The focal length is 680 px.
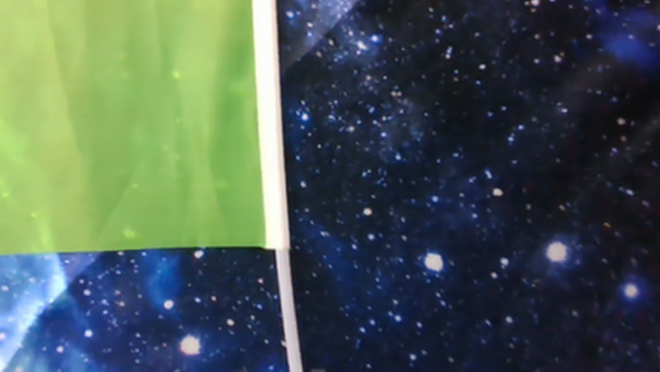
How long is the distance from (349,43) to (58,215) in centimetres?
14.5

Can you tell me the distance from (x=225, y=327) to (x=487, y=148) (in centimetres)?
13.8

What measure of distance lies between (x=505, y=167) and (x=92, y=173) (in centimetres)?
17.8

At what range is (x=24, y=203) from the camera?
0.287 metres

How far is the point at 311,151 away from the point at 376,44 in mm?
53

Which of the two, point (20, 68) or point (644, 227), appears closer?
point (20, 68)

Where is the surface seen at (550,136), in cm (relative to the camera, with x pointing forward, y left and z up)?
(30.1, -9.5, 2.1)

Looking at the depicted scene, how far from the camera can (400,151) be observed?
0.298m

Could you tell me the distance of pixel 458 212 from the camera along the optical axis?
0.302 m

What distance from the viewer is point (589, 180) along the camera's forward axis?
0.998ft

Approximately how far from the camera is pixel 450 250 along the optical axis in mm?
303

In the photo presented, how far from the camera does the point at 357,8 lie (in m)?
0.291

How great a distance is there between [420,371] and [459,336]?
2.3 centimetres

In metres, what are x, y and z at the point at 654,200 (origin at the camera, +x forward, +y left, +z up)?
(0.307, -0.141, -0.006)

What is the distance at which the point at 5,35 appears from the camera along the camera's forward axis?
28.1 centimetres

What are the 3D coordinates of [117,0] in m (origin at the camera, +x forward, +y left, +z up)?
(0.283, 0.089, 0.078)

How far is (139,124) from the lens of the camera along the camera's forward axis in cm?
28.8

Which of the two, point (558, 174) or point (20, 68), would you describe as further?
point (558, 174)

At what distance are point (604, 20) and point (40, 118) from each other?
0.243 meters

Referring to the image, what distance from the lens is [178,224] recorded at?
0.961 ft
